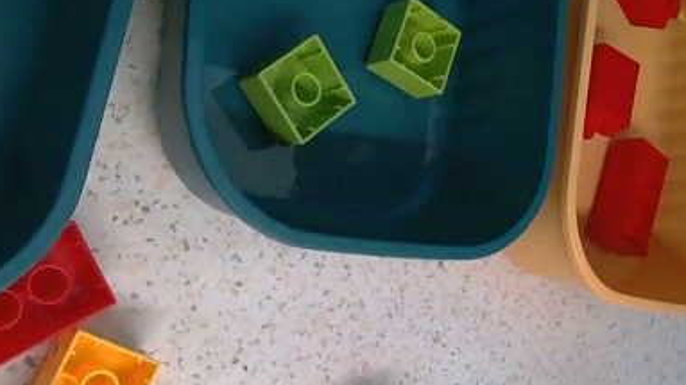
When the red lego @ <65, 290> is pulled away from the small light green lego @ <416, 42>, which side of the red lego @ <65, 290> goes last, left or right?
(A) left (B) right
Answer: B
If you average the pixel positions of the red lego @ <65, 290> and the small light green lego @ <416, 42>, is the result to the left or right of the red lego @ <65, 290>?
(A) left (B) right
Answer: B
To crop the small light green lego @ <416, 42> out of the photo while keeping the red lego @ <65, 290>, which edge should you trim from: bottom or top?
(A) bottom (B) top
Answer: B
